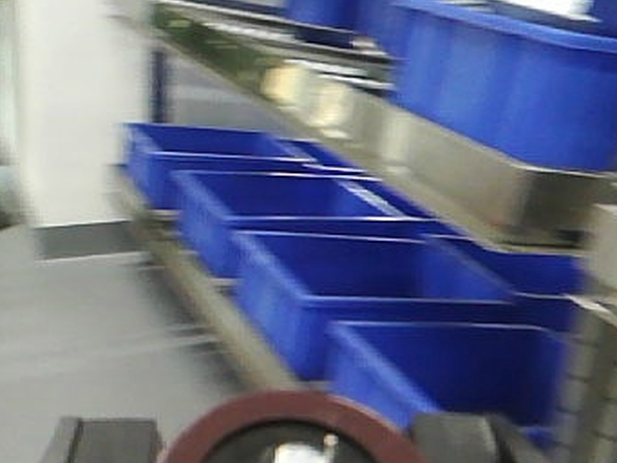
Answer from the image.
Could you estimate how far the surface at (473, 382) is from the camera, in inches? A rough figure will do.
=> Approx. 63 in
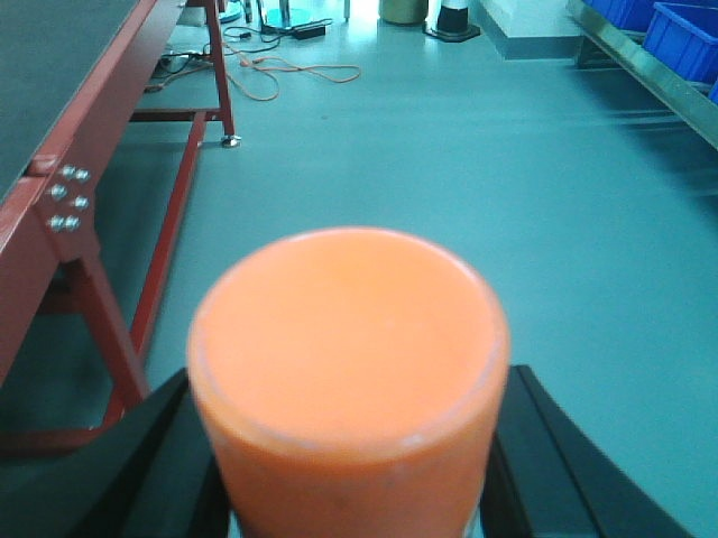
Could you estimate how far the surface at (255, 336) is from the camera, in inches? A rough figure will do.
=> Approx. 3 in
